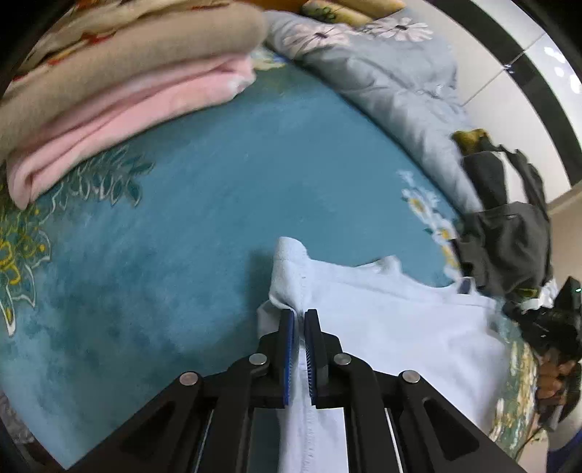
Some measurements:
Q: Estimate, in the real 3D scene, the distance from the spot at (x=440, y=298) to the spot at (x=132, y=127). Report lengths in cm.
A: Around 34.4 cm
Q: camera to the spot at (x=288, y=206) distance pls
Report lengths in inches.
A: Around 7.2 in
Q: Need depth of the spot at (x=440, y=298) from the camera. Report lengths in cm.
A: Around 19.1 cm
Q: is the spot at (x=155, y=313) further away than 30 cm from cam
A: No
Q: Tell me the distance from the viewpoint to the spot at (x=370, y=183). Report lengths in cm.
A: Around 23.9 cm
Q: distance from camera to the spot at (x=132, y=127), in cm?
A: Around 13.8 cm
